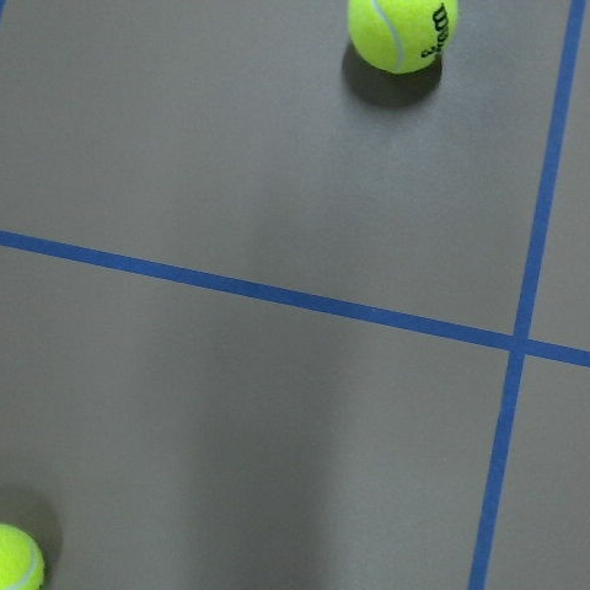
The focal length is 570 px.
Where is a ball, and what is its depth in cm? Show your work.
Position in the image: (400, 36)
Endpoints: (350, 36), (451, 36)
Size in the image = 451 - 350 = 101 px
True size ≈ 6.2 cm
Distance from the camera = focal length × true size / size in the image = 570 × 6.2 / 101 = 35.0 cm
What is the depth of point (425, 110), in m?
0.38
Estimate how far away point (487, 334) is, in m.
0.37
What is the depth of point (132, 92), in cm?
39.5
